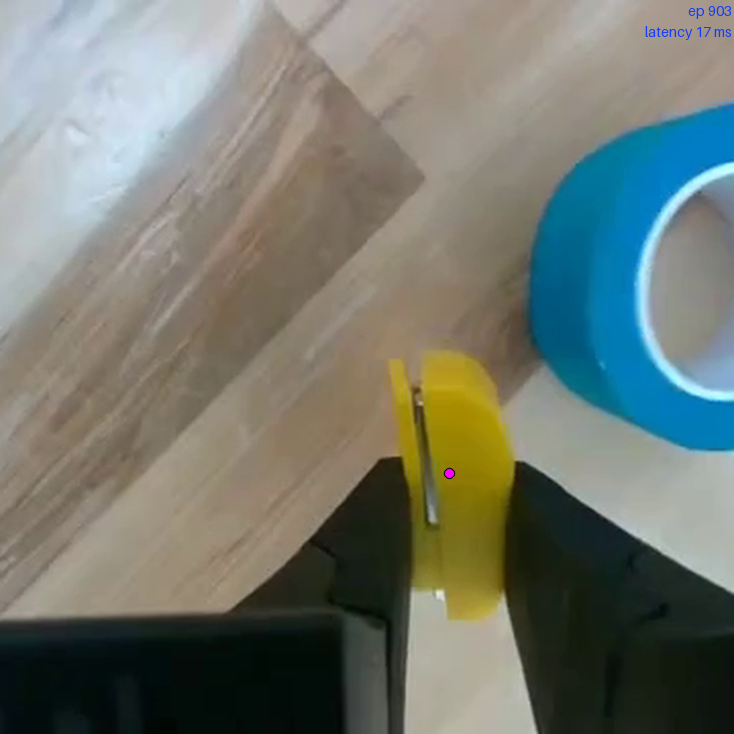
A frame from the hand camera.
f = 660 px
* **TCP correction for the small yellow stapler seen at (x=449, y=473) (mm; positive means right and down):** [-3, -9]
